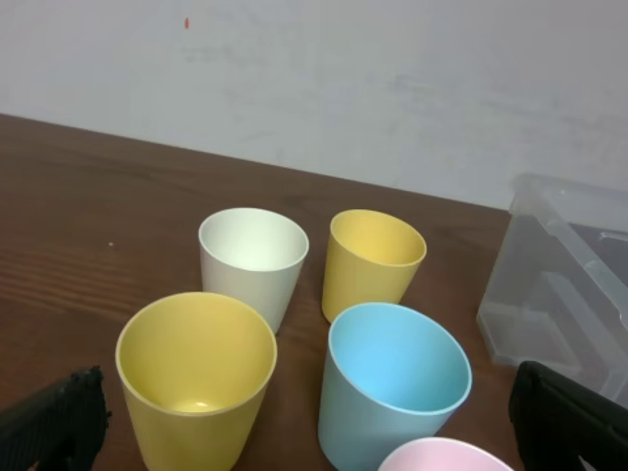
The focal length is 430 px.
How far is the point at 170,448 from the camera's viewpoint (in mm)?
191

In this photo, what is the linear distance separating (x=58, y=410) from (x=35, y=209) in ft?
1.354

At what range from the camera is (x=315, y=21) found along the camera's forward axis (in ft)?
1.629

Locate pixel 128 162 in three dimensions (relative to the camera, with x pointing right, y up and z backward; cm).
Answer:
(-23.7, 9.3, -53.4)

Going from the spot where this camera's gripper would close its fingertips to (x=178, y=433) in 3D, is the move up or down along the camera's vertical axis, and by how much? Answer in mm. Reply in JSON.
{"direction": "down", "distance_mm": 52}

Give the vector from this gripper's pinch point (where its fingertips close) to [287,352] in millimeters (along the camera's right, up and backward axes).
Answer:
(-16, -55, -228)

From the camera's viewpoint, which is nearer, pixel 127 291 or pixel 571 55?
pixel 127 291

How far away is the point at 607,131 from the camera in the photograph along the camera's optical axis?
21.24 inches

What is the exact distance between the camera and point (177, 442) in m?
0.187

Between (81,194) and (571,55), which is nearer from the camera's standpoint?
(81,194)

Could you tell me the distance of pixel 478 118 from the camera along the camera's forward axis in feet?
1.778

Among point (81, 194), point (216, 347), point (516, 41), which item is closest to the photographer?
point (216, 347)

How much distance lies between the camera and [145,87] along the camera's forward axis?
21.72 inches

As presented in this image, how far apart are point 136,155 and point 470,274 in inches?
17.34

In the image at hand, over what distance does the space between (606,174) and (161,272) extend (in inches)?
22.37

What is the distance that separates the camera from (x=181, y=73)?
540 millimetres

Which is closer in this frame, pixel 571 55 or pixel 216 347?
pixel 216 347

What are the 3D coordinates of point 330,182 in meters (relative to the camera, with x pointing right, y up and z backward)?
(0.022, 0.074, -0.594)

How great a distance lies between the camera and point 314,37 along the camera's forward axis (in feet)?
1.660

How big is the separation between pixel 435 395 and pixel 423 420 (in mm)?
49

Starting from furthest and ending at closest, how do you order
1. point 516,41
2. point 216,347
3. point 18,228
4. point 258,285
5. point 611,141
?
point 611,141, point 516,41, point 18,228, point 258,285, point 216,347

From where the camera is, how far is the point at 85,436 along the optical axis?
0.085 metres

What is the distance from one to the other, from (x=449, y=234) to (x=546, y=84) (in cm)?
21.3

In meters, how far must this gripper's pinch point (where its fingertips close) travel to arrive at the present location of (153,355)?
0.163

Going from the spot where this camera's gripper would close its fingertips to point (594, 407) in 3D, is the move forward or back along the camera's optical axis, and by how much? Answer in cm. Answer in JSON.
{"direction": "back", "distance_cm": 2.9}

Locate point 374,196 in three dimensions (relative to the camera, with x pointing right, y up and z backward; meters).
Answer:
(0.082, 0.052, -0.581)

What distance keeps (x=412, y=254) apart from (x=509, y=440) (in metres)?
0.253
